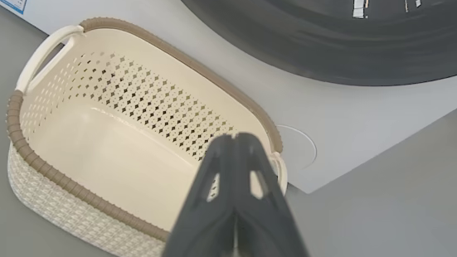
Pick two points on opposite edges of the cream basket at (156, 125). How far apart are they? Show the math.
True size ≈ 23.1 cm
Opposite edges: (84, 240), (196, 62)
Size in pixels = sqrt((196 - 84)^2 + (240 - 62)^2) = 210 px
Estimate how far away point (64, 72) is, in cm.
44.8
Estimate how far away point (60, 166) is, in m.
0.463
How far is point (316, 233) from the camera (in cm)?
62.7
